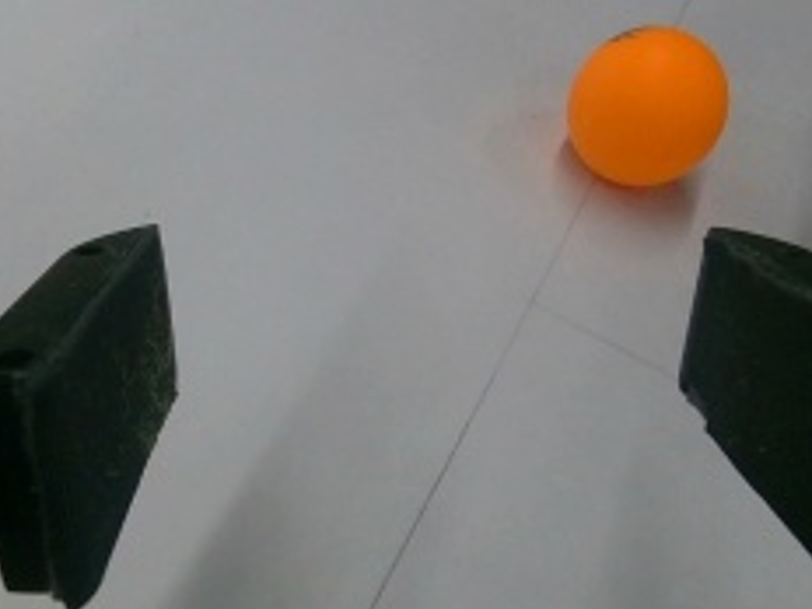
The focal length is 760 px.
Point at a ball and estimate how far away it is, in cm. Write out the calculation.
Position in the image: (649, 103)
Opposite edges: (568, 106), (729, 106)
Size in the image = 729 − 568 = 161 px
Actual size ≈ 4.0 cm
Depth = focal length × actual size / size in the image = 760 × 4.0 / 161 = 18.9 cm
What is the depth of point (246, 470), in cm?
14.8
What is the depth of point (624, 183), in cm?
20.2
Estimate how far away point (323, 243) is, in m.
0.18
